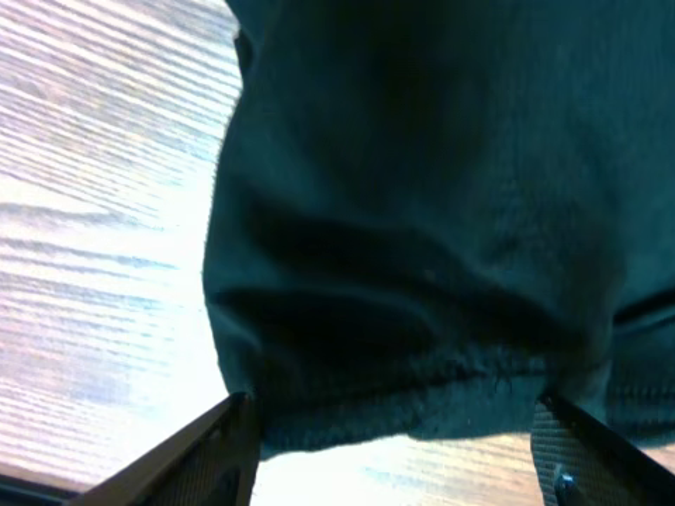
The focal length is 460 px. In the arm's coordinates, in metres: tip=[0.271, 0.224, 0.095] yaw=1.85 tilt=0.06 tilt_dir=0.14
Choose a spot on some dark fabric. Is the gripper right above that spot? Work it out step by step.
Dark fabric: pixel (519, 169)
Going straight down, the gripper lands at: (398, 249)
Error right in the image ≈ 0.041 m
Error up in the image ≈ 0.028 m
Image right, in the arm's axes = (cos(yaw), sin(yaw)) = (cos(1.85), sin(1.85)) = (-0.276, 0.961)
Image up, in the arm's axes = (-sin(yaw), cos(yaw)) = (-0.961, -0.276)
Move = error right × image right + error up × image up = 0.041 × (-0.276, 0.961) + 0.028 × (-0.961, -0.276) = (-0.038, 0.032) m
Goal = tip + move = (0.271, 0.224) + (-0.038, 0.032) = (0.233, 0.256) m
Distance to move = √((-0.038)² + 0.032²) = 0.050 m
Lined up (within 0.02 m)? 0.050 ≥ 0.02, so no
